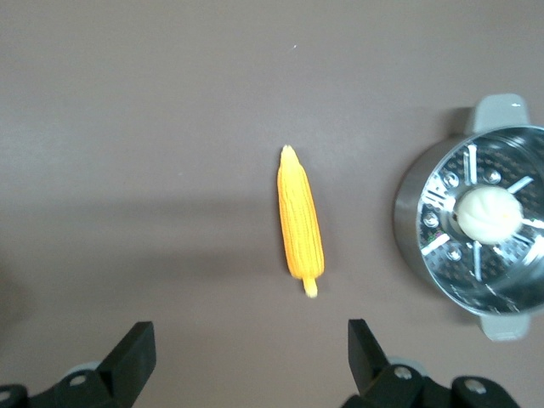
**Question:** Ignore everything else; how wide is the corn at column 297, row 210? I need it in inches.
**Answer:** 1.8 in.

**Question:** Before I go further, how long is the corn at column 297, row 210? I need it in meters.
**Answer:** 0.206 m.

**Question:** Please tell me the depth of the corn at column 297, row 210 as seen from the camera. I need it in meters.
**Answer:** 0.424 m.

